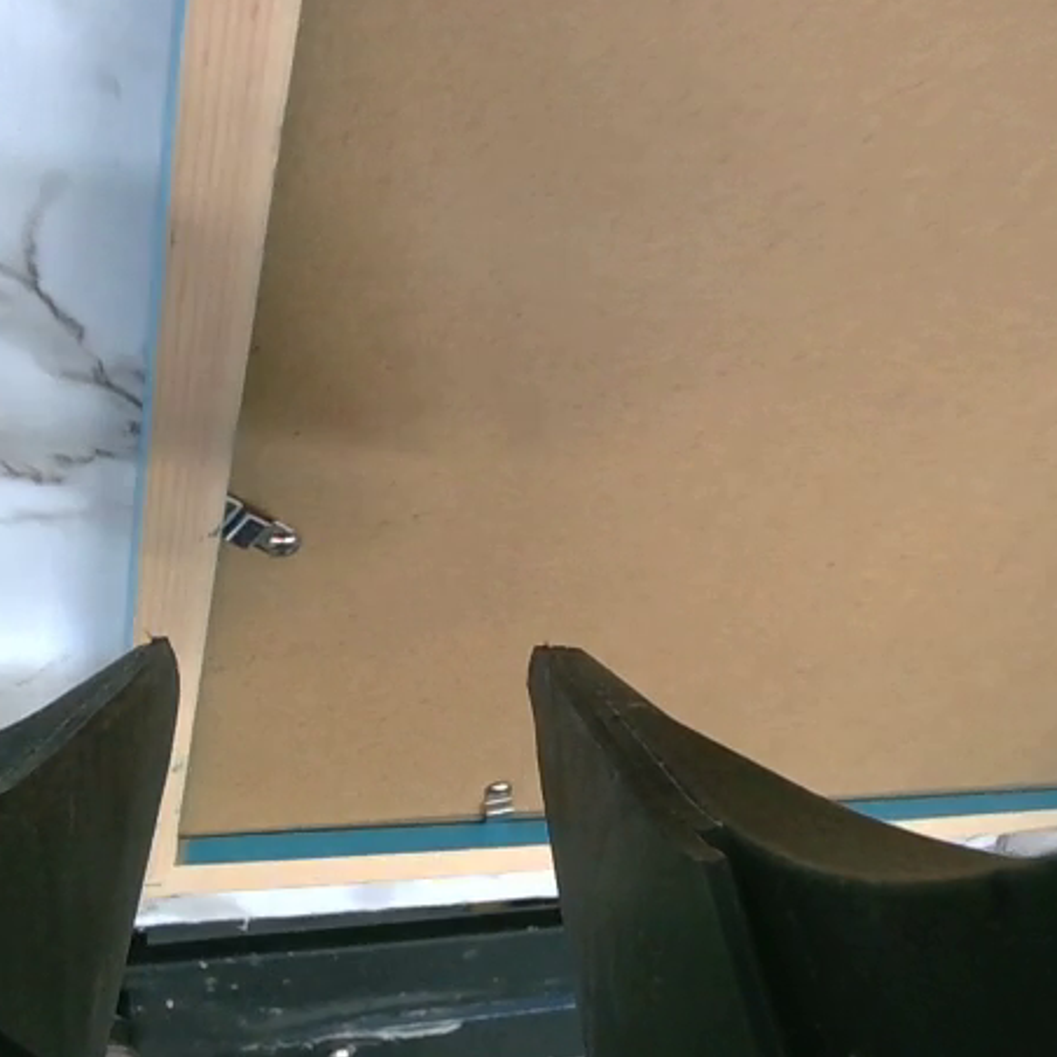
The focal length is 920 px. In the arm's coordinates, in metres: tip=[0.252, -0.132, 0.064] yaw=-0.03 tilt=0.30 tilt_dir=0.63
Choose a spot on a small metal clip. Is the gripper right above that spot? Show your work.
Small metal clip: pixel (246, 529)
Spot straight below the gripper: (314, 501)
Error right in the image: about -0.014 m
Error up in the image: about -0.004 m
Image right, in the arm's axes = (cos(yaw), sin(yaw)) = (cos(-0.03), sin(-0.03)) = (1.000, -0.030)
Image up, in the arm's axes = (-sin(yaw), cos(yaw)) = (0.030, 1.000)
Move = error right * image right + error up * image up = -0.014 * (1.000, -0.030) + (-0.004) * (0.030, 1.000) = (-0.014, -0.004) m
New position = tip + move = (0.252, -0.132) + (-0.014, -0.004) = (0.238, -0.136) m
Distance to move = sqrt((-0.014)^2 + (-0.004)^2) = 0.015 m
Lined up (within 0.02 m)? 0.015 < 0.02, so yes
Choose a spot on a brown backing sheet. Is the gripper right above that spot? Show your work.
Brown backing sheet: pixel (700, 330)
Spot straight below the gripper: (314, 501)
Error right in the image: about 0.079 m
Error up in the image: about 0.027 m
Image right, in the arm's axes = (cos(yaw), sin(yaw)) = (cos(-0.03), sin(-0.03)) = (1.000, -0.030)
Image up, in the arm's axes = (-sin(yaw), cos(yaw)) = (0.030, 1.000)
Move = error right * image right + error up * image up = 0.079 * (1.000, -0.030) + 0.027 * (0.030, 1.000) = (0.080, 0.025) m
New position = tip + move = (0.252, -0.132) + (0.080, 0.025) = (0.332, -0.107) m
Distance to move = sqrt(0.080^2 + 0.025^2) = 0.084 m
Lined up (within 0.02 m)? 0.084 >= 0.02, so no
